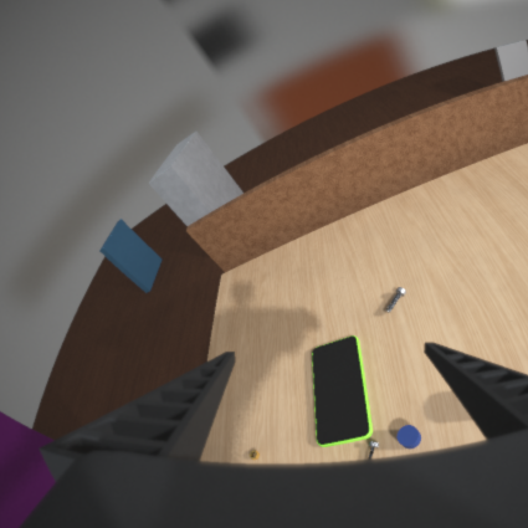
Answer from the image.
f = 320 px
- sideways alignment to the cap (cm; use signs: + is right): 11
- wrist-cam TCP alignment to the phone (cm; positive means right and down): (4, 17)
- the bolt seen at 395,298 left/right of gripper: right
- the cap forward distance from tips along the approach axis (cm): 16
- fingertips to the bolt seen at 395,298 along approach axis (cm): 33
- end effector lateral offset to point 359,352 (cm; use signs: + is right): 7
